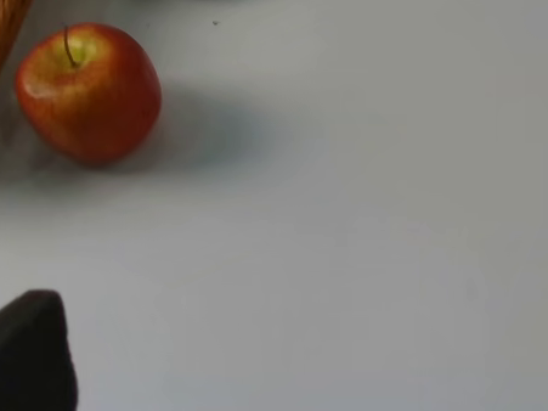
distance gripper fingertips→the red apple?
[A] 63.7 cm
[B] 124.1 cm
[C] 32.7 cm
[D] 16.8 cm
C
